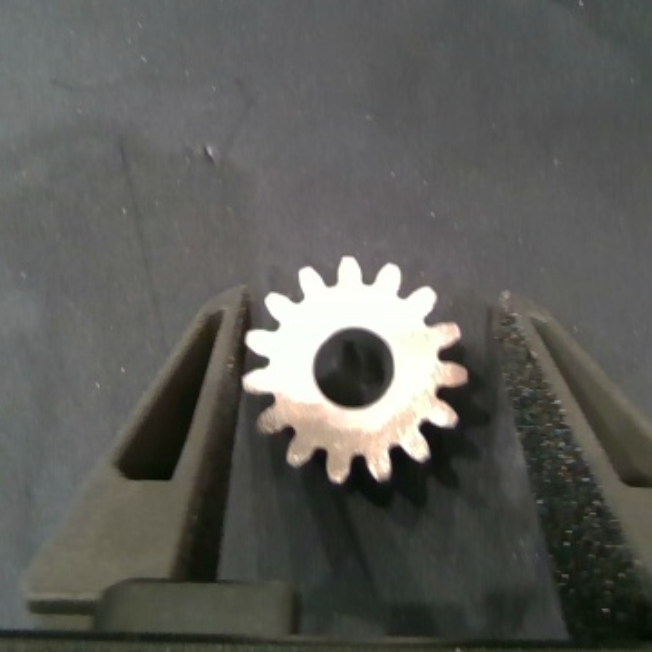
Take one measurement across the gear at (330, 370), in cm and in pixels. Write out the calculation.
Physical size ≈ 3.9 cm
Edge pixels: (254, 370), (466, 370)
Size in pixels = 466 - 254 = 212 px
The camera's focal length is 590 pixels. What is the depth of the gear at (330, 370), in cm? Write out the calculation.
Depth = focal length × physical size / size in pixels = 590 × 3.9 / 212 = 10.9 cm
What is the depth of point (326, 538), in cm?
13.0
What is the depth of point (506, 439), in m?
0.133
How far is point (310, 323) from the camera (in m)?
0.111
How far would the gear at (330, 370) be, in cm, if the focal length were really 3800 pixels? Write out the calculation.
Depth = focal length × physical size / size in pixels = 3800 × 3.9 / 212 = 69.9 cm
